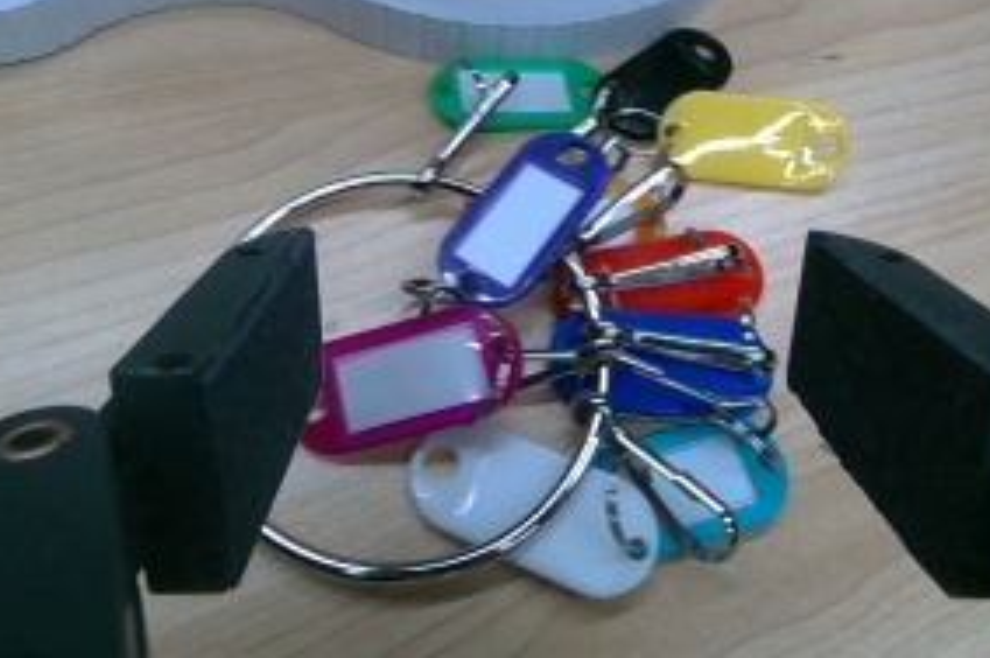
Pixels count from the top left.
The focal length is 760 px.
[INFO] depth reading for the glossy plastic tags at pixel x=515, y=204: 6.3 inches
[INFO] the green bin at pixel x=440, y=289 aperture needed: no green bin in this image
